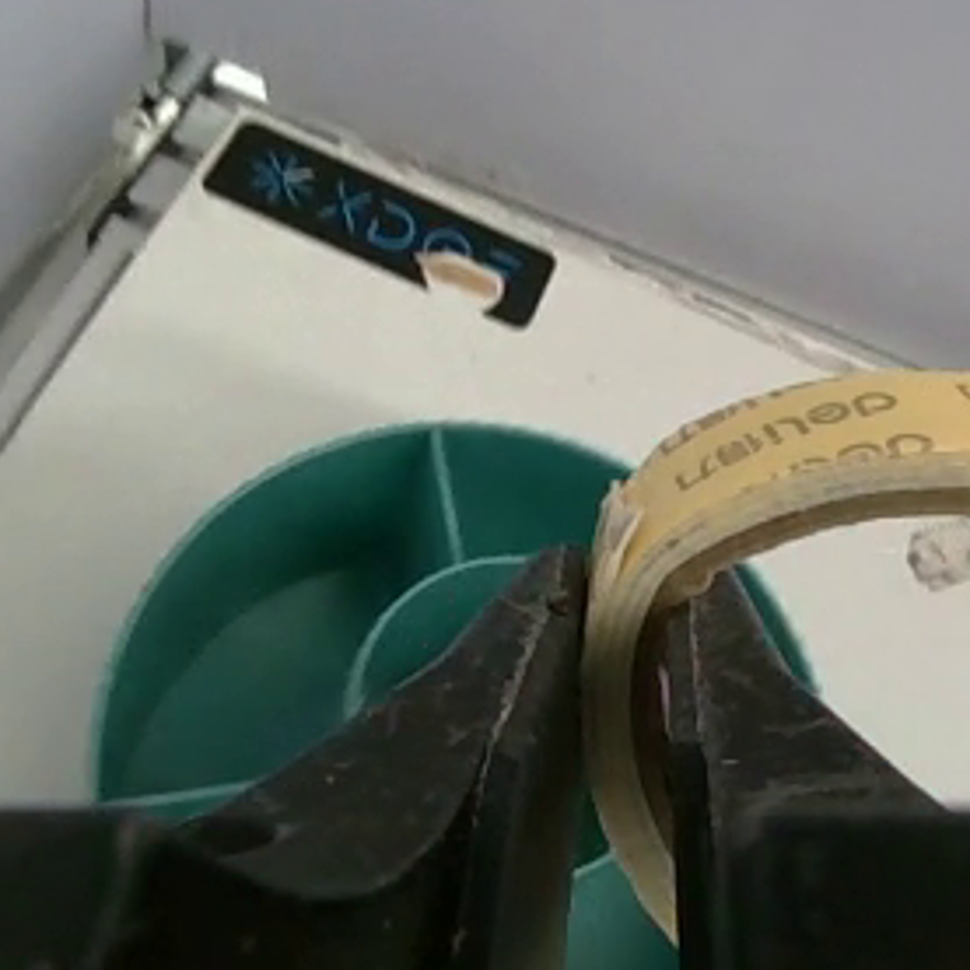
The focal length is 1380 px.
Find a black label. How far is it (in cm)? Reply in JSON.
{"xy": [274, 176], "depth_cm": 43.5}
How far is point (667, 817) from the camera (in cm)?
13.7
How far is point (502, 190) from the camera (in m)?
0.486
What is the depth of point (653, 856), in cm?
13.7
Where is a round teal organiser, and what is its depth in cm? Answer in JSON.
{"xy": [351, 562], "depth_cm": 35.0}
